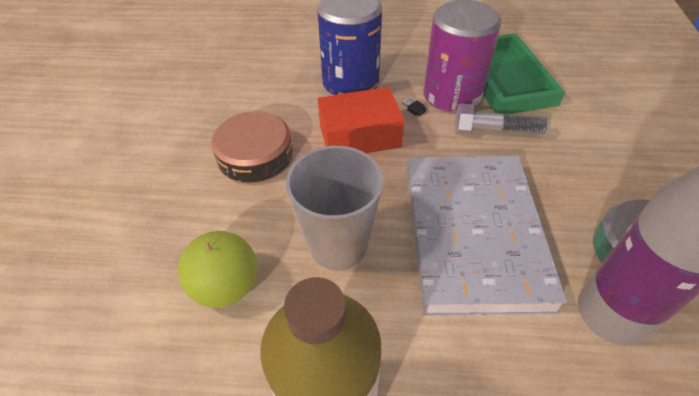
Input: Check if the book @ (480, 238) is closer to camera than the bolt @ (496, 121).
Output: Yes.
Input: How far away does the spot at pixel (5, 332) sit from the point where this was shot? (in mm) No need to be exact. Say it as you would aloud.
Output: Four hundred millimetres.
Input: Give me the range from the camera to the tray @ (519, 79). (in mm) No need to be exact. Say it as you would aloud.
Output: Six hundred nine millimetres.
Input: The USB stick @ (415, 106) is how far from the camera? (in mm) No need to be exact. Say it as you would aloud.
Output: Five hundred sixty-eight millimetres.
Input: Do you think the spot at pixel (415, 230) or the spot at pixel (93, 162) is closer to the camera?
Output: The spot at pixel (415, 230).
Input: I want to know how far the tray @ (519, 79) is from the spot at pixel (93, 162). (in mm) No need to be exact. Say it as you would aloud.
Output: Five hundred thirty millimetres.
Input: Compared with the spot at pixel (145, 172), is the spot at pixel (95, 35) farther from the camera?
Output: Yes.
Input: What depth does the camera see the spot at pixel (640, 242) at? (in mm) No need to be exact. Say it as you would aloud.
Output: Three hundred sixteen millimetres.
